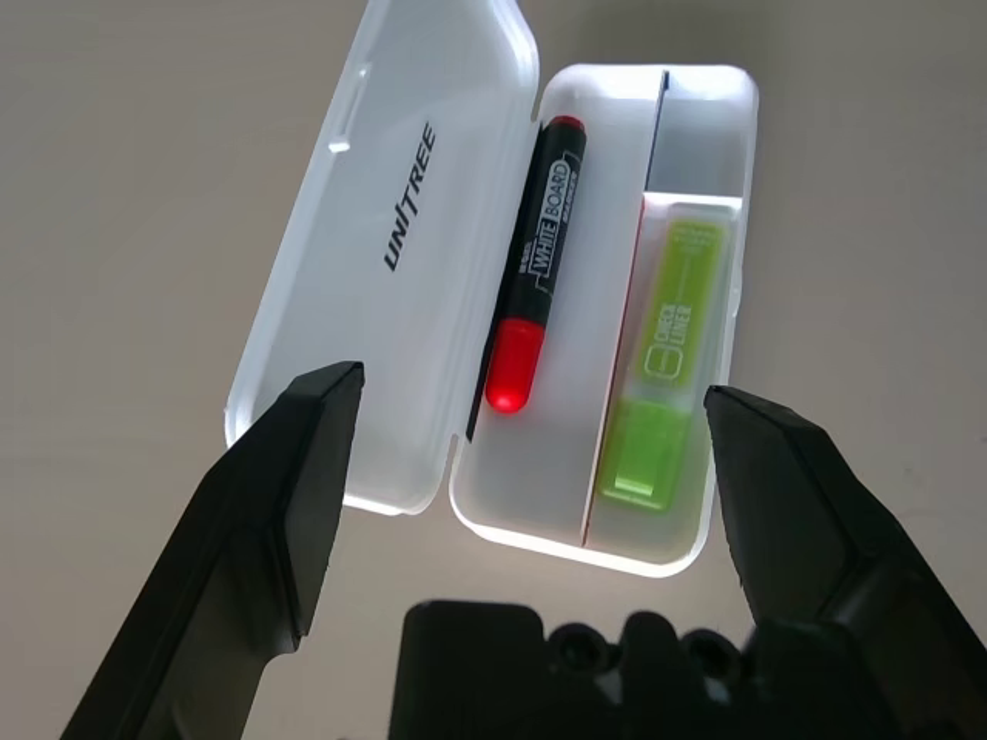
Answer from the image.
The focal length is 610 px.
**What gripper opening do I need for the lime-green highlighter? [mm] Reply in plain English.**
The lime-green highlighter has a width of 23 mm.

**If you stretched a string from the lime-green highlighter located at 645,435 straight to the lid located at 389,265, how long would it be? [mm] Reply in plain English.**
A string stretched from the lime-green highlighter located at 645,435 to the lid located at 389,265 would measure 102 mm.

